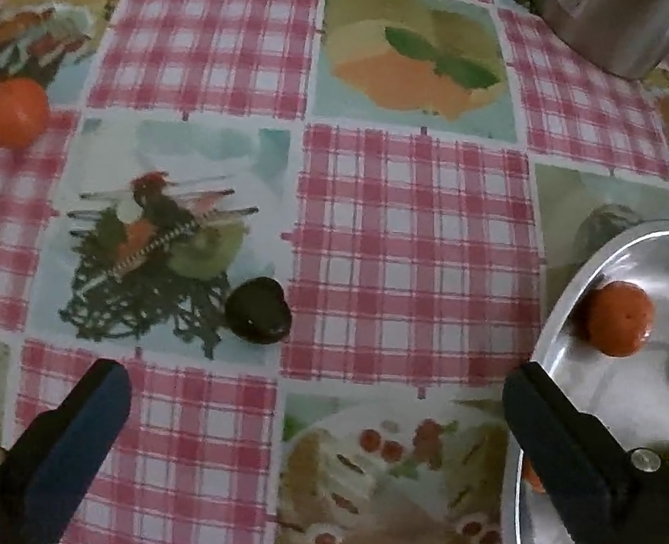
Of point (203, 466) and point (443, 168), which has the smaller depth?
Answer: Point (203, 466)
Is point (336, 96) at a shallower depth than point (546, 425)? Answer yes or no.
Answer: No
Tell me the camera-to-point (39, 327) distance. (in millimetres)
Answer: 174 millimeters
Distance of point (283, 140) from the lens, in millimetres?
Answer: 210 millimeters
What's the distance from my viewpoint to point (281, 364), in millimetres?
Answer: 184 millimeters
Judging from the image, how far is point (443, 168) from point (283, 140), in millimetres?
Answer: 81 millimeters
